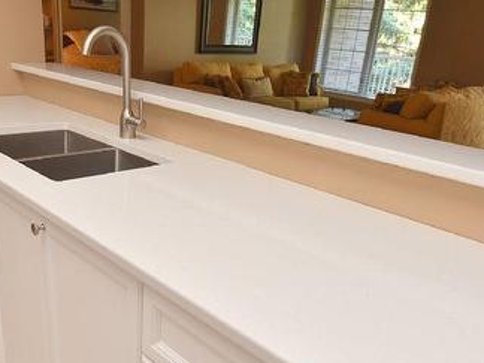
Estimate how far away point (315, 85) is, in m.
7.062
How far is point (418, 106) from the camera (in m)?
4.379
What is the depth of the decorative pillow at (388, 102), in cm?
496.9
